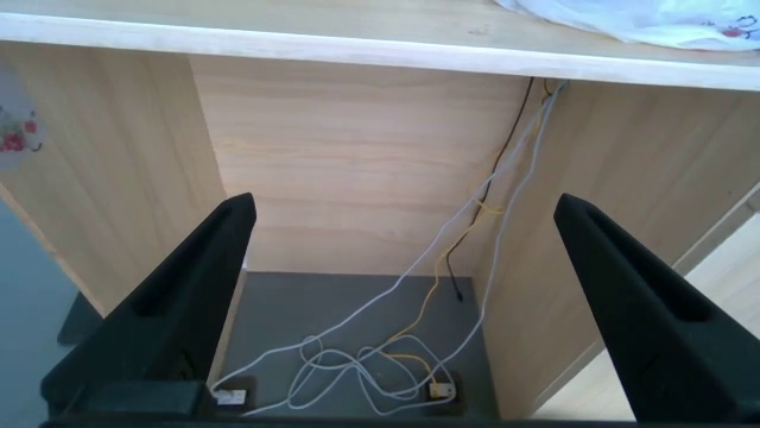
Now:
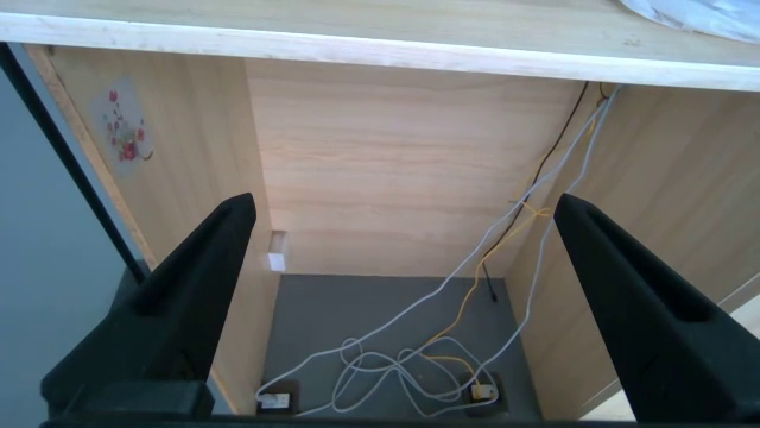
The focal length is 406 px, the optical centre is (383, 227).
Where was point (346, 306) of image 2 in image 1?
[309, 303]
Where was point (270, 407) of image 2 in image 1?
[225, 403]
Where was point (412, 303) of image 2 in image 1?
[375, 301]
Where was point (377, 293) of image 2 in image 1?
[341, 290]
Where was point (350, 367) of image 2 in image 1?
[309, 365]
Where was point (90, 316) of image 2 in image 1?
[50, 312]
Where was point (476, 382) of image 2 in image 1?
[433, 380]
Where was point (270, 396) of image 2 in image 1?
[225, 392]
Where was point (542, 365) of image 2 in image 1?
[499, 363]
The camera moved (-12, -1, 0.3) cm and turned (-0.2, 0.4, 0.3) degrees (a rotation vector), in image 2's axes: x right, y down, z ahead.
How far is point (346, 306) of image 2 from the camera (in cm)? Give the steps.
Match in image 1: (309, 303)
Lens distortion: small
Corrected for the turn = (309, 303) rotated by (0.2, -0.4, -0.3) degrees = (307, 302)
Disparity in x = 307 - 346 = -39 px
Pixels from centre = 307 - 383 = -76 px
Depth = (focal length * move right - pixels from centre * move ahead) / disparity = (406 * (-12) - (-76) * 0.3) / (-39) = (-4872 - (-22.8)) / (-39) = -4849.2 / (-39) = 124.3 cm
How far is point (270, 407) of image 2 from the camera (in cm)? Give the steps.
Match in image 1: (225, 403)
Lens distortion: small
Corrected for the turn = (225, 403) rotated by (0.2, -0.4, -0.3) degrees = (223, 403)
Disparity in x = 223 - 270 = -47 px
Pixels from centre = 223 - 383 = -160 px
Depth = (focal length * move right - pixels from centre * move ahead) / disparity = (406 * (-12) - (-160) * 0.3) / (-47) = (-4872 - (-48)) / (-47) = -4824 / (-47) = 102.6 cm
